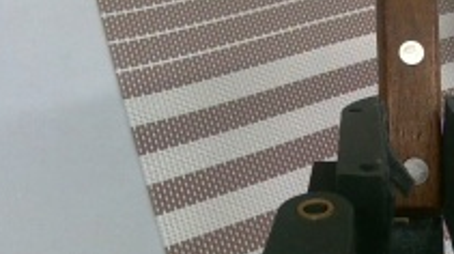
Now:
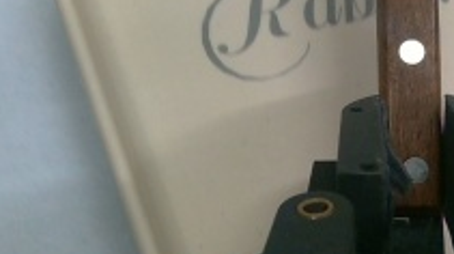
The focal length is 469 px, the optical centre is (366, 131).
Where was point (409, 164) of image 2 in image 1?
moved
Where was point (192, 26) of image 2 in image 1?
out of view
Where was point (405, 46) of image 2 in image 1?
moved
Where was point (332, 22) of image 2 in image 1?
out of view
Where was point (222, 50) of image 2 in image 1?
out of view
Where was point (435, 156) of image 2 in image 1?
moved
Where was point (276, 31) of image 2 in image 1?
out of view
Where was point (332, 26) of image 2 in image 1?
out of view
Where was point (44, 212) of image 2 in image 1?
out of view
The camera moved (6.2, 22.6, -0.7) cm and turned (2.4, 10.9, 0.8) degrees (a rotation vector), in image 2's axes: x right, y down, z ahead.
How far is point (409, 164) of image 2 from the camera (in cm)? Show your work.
Match in image 1: it moved, so can't triangulate
Depth by eye ~ 9.6 cm
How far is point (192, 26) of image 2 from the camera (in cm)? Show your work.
Match in image 1: out of view, so can't triangulate
Depth by eye ~ 12.3 cm
